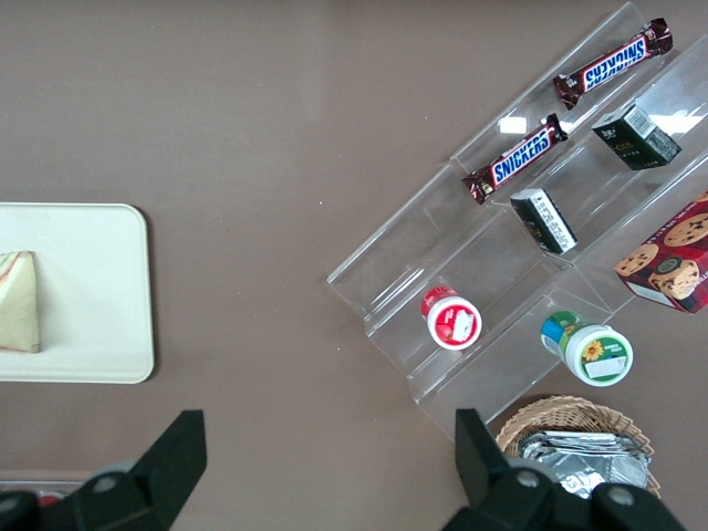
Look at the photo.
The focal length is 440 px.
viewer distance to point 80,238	61.4 centimetres.
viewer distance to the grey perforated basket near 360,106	Grey perforated basket not found.
